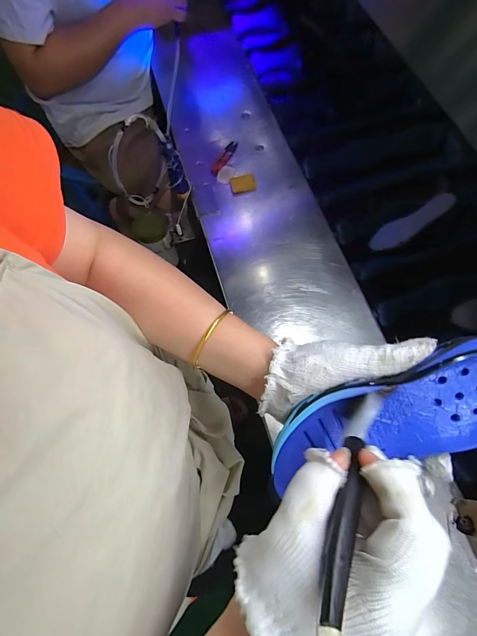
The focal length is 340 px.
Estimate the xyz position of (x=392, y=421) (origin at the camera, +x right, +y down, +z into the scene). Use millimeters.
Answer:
(116, 78, 260)

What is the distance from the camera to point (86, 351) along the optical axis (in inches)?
7.00

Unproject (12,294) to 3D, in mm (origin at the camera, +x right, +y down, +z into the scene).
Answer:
(-106, -11, 161)

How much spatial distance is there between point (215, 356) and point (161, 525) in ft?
0.429

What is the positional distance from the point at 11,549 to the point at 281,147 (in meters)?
0.792

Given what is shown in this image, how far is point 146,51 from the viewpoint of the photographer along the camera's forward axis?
2.810ft

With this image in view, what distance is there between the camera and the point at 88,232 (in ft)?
0.936

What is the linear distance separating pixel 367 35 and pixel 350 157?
33.2 cm

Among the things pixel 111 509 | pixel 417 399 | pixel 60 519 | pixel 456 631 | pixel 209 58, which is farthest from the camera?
pixel 209 58

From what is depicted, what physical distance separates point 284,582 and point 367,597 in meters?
0.038

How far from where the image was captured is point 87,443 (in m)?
0.163

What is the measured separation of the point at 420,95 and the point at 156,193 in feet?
2.206

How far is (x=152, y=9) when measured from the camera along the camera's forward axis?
70.0cm

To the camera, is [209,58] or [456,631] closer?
[456,631]

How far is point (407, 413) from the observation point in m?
0.257

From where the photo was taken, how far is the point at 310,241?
664mm

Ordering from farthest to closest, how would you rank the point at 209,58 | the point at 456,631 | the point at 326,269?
1. the point at 209,58
2. the point at 326,269
3. the point at 456,631

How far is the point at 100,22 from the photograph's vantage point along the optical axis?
703mm

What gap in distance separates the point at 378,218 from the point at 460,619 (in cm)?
67.0

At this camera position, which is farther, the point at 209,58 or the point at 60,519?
the point at 209,58

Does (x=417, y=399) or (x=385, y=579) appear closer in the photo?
(x=385, y=579)

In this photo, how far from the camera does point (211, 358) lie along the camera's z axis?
298 mm

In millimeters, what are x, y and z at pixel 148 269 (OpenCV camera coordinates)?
(-78, -42, 298)
